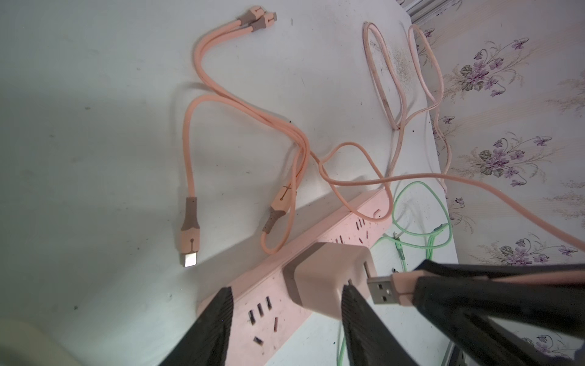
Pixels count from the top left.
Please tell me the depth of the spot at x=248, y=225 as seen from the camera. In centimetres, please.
15.7

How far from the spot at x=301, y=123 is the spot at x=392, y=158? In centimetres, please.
21.5

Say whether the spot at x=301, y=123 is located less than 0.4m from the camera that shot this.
Yep.

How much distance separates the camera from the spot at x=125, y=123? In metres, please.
0.115

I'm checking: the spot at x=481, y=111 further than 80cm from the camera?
Nope.

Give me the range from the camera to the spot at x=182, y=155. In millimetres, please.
133

